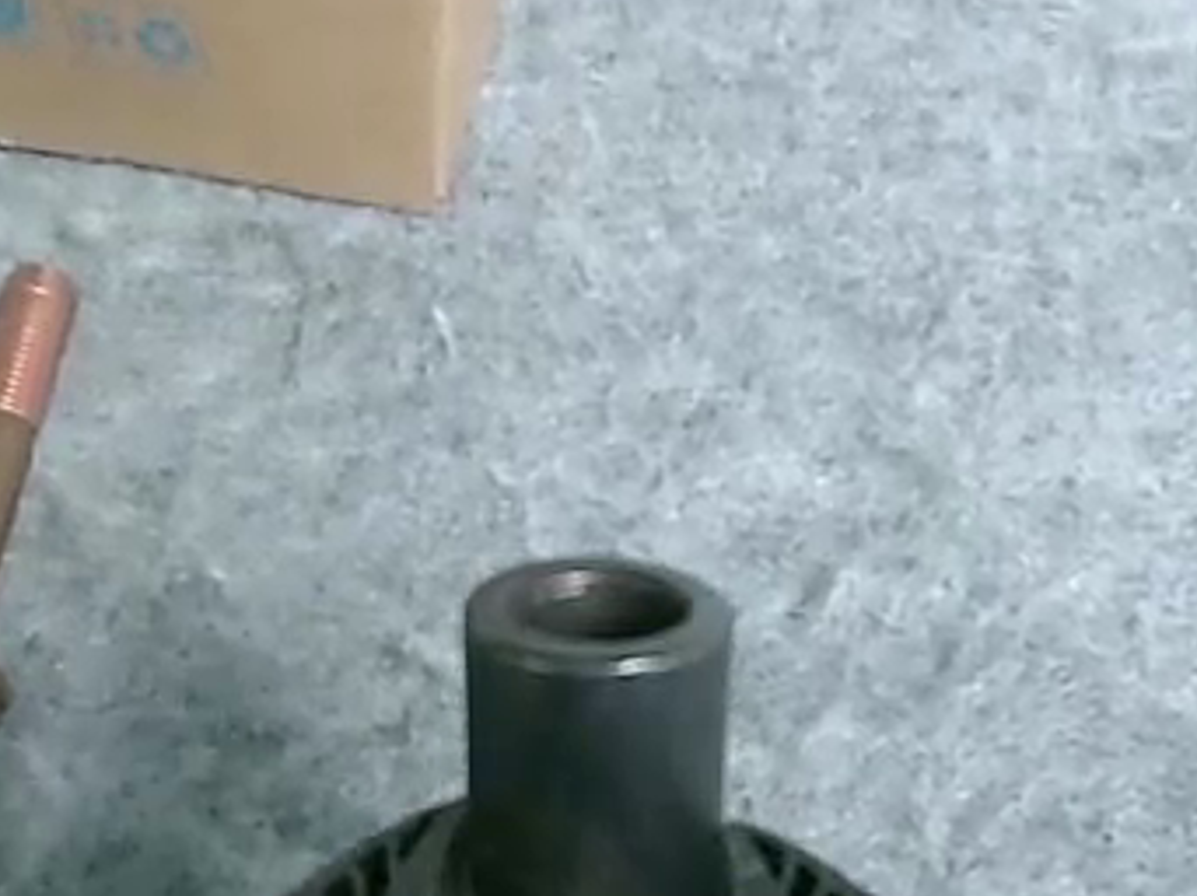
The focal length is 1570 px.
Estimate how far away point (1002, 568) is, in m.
0.215
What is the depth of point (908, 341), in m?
0.235
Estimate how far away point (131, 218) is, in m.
0.232
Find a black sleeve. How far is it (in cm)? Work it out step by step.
Position in the image: (593, 764)
Edges: (477, 826), (722, 826)
Size in the image = 722 - 477 = 245 px
Physical size ≈ 1.8 cm
Distance = focal length * physical size / size in the image = 1570 * 1.8 / 245 = 11.5 cm
